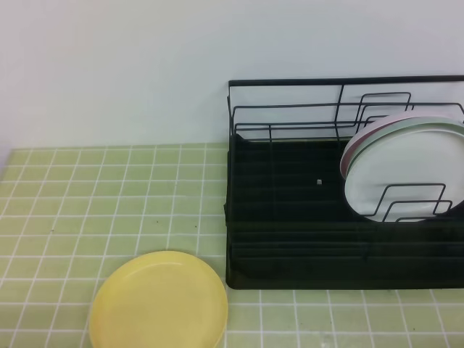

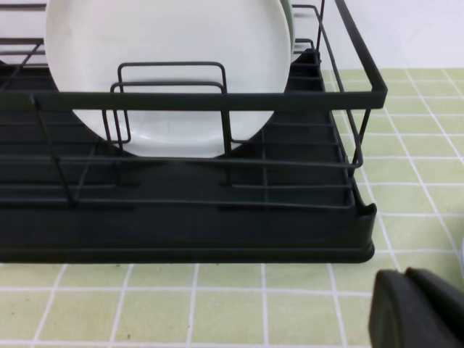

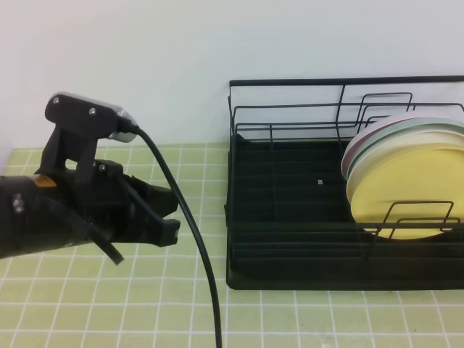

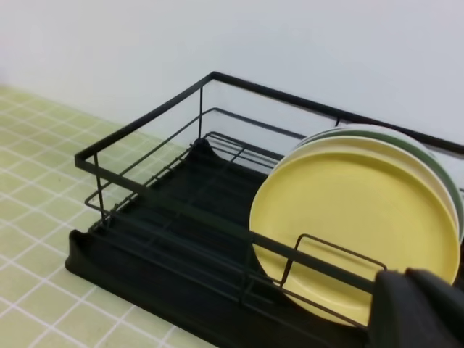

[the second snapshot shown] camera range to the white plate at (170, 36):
34.1 centimetres
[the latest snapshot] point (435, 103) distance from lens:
53.7 centimetres
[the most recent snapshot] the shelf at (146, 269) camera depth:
46.6 centimetres
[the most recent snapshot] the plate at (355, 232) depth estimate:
42.9 centimetres
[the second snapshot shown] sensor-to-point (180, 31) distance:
33.9 centimetres
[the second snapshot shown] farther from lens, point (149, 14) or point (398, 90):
point (398, 90)
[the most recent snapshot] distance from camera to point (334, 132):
43.3 centimetres
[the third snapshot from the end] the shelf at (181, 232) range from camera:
33.3 centimetres
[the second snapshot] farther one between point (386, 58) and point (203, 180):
point (386, 58)
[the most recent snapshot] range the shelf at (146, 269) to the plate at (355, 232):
21.7 centimetres
